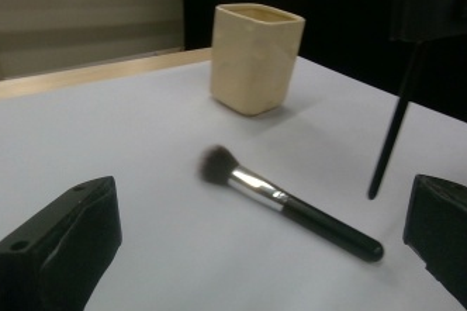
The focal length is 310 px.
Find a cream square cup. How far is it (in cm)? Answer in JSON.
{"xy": [258, 30], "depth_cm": 30.4}
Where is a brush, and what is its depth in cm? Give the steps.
Pixel: (222, 172)
Edges: (204, 158), (381, 247)
Span in pixels = √((381 - 204)² + (247 - 158)²) = 198 px
True span ≈ 15.1 cm
Depth = focal length × true span / span in pixels = 310 × 15.1 / 198 = 23.6 cm
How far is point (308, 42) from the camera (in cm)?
94.6
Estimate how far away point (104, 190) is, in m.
0.083
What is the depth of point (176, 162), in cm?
28.6
